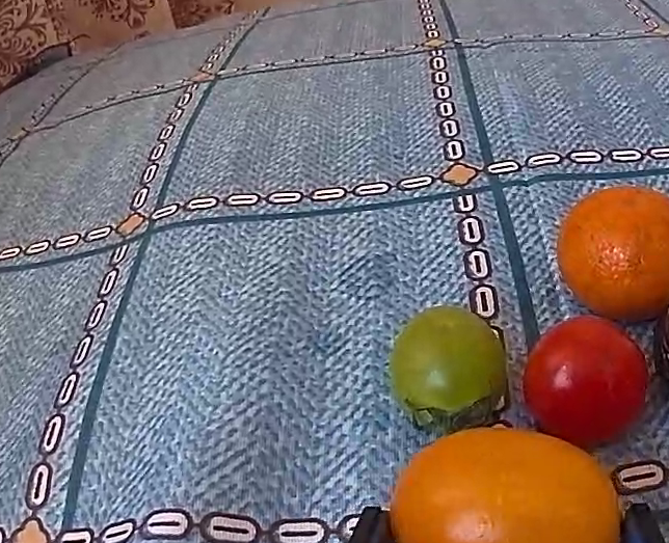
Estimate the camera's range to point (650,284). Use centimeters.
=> 14.5 centimeters.
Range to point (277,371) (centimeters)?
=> 17.2 centimeters.
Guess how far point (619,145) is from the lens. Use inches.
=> 8.8 inches.
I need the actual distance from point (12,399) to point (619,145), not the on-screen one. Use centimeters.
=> 23.4 centimeters.
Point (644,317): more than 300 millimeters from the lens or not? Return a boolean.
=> False
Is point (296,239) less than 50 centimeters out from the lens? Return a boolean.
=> True
